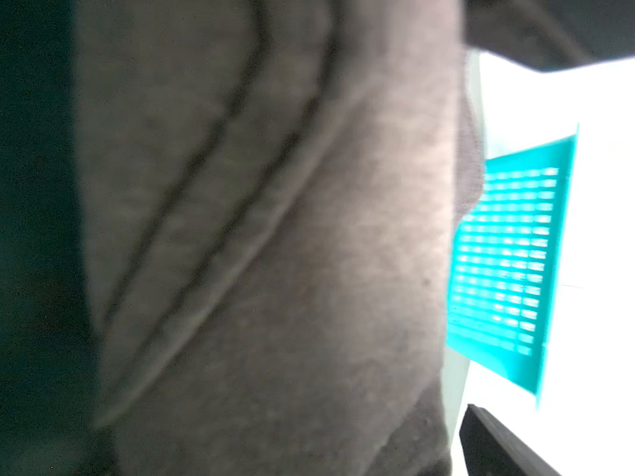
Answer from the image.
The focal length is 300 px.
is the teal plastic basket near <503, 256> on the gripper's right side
yes

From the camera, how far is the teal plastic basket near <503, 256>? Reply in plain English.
31.6 centimetres, roughly.

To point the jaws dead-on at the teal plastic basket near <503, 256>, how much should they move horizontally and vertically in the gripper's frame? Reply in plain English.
Go 20.4 centimetres to the right and 4.9 centimetres down.

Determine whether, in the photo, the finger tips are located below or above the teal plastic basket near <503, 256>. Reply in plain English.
In the photo, the finger tips are below the teal plastic basket near <503, 256>.

